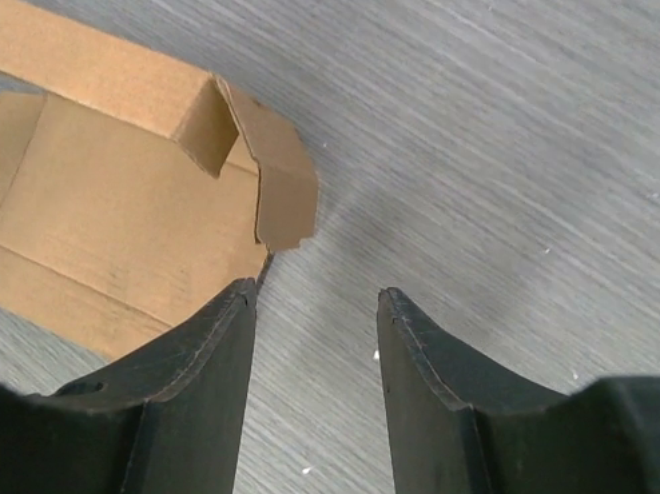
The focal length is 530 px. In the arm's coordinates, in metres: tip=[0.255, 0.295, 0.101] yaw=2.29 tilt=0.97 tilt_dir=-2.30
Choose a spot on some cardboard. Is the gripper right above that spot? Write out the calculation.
Cardboard: at (130, 188)
Where the gripper would land: (350, 288)
Offset right in the picture: about -0.107 m
Offset up in the picture: about 0.047 m
Picture right, in the arm's axes = (cos(yaw), sin(yaw)) = (cos(2.29), sin(2.29)) = (-0.659, 0.752)
Picture up, in the arm's axes = (-sin(yaw), cos(yaw)) = (-0.752, -0.659)
Move = offset right * picture right + offset up * picture up = -0.107 * (-0.659, 0.752) + 0.047 * (-0.752, -0.659) = (0.035, -0.111) m
New position = tip + move = (0.255, 0.295) + (0.035, -0.111) = (0.290, 0.184) m
Distance to move = sqrt(0.035^2 + (-0.111)^2) = 0.116 m
Lined up (within 0.02 m)? 0.116 >= 0.02, so no
